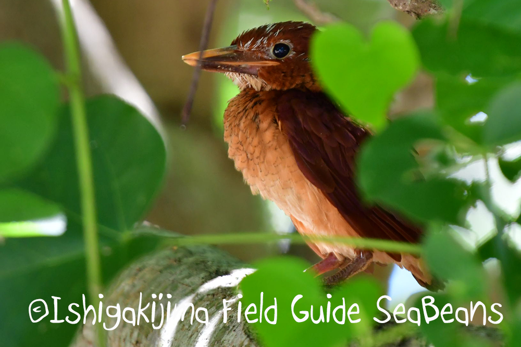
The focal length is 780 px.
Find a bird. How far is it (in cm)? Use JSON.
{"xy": [305, 150], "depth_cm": 41.5}
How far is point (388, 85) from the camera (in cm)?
22.0
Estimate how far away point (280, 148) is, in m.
0.424
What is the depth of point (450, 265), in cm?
21.9
